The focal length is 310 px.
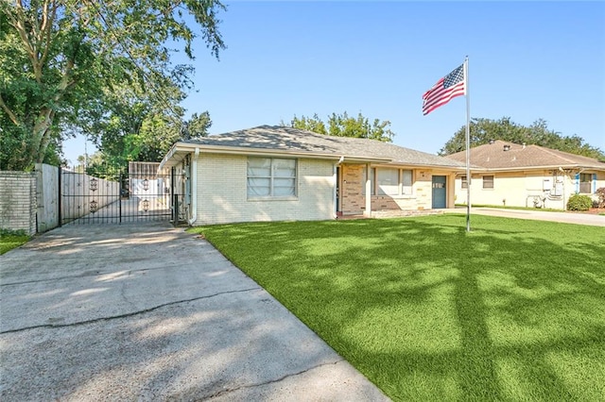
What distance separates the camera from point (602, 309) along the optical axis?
3.32 meters

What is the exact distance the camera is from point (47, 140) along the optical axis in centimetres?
1002

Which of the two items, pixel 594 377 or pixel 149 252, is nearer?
pixel 594 377

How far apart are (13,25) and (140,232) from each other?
6831mm

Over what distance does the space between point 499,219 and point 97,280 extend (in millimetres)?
13963

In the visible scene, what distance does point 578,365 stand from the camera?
2268 mm

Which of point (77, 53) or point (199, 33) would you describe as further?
point (199, 33)

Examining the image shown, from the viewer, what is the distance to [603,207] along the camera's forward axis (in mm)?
19609

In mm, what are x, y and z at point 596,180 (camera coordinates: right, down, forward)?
(20167, -1396, 21219)

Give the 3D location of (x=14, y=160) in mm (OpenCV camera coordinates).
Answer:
(-7944, -1109, 8523)

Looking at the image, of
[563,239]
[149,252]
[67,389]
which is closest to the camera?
[67,389]

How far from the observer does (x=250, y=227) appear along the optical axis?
957 cm

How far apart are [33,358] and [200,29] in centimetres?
1147

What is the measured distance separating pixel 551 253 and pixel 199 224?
9285 millimetres

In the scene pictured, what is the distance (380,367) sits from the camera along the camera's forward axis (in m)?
2.30

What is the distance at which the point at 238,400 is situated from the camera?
1.96 meters

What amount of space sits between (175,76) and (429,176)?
13658mm

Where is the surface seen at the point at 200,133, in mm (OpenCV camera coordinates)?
(-13306, -8850, 40438)

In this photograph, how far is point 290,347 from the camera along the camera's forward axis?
2643mm

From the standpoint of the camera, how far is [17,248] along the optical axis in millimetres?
6664

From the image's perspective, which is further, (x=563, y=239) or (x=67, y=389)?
(x=563, y=239)

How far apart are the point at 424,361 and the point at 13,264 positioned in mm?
6668

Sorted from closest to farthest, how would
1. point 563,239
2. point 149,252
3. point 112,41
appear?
point 149,252
point 563,239
point 112,41
